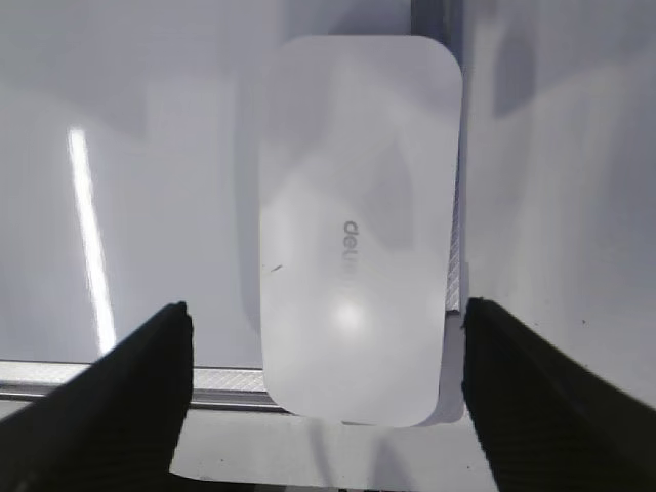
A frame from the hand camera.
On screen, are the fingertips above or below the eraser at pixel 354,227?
In the frame, the fingertips are below the eraser at pixel 354,227.
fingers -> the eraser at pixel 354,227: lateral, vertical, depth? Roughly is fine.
Estimate: 1 cm to the right, 1 cm up and 4 cm forward.
